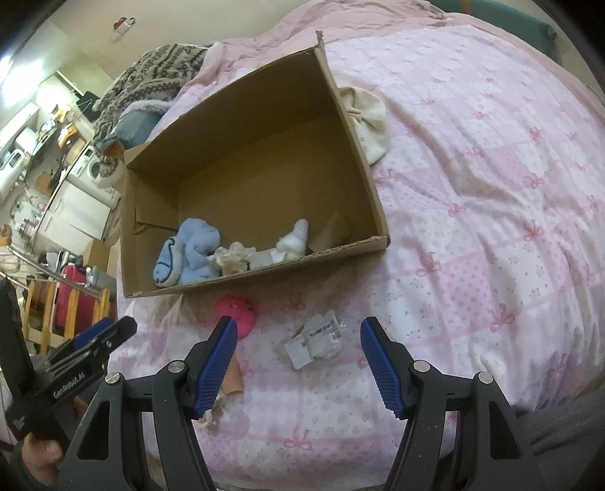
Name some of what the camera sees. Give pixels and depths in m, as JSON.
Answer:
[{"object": "cream scrunchie", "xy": [232, 257], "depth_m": 0.231}, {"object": "open cardboard box", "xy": [283, 170], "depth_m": 0.257}, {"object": "pink soft toy", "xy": [236, 308], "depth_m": 0.215}, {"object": "pink quilt", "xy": [491, 188], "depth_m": 0.179}, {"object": "light blue plush", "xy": [188, 253], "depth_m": 0.257}]

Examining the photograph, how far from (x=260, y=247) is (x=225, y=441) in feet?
0.707

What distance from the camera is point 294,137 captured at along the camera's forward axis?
254mm

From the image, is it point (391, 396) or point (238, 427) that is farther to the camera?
point (238, 427)

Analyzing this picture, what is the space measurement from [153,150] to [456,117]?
409 mm

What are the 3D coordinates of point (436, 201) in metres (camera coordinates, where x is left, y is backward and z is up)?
(-0.147, -0.216, 0.065)

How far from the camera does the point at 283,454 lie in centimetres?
14.7

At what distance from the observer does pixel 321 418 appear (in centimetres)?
15.7

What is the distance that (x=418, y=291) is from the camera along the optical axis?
0.560 ft

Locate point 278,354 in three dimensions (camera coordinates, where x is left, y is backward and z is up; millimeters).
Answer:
(21, -209, -89)

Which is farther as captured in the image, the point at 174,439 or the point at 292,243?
the point at 292,243

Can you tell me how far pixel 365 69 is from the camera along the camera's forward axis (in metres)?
0.354

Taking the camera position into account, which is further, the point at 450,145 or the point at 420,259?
the point at 450,145

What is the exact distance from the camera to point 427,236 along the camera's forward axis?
0.621 feet

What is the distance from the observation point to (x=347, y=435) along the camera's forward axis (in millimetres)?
139

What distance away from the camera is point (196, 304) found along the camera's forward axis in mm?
277

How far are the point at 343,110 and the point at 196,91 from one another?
810 millimetres

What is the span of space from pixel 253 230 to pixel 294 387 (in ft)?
0.576
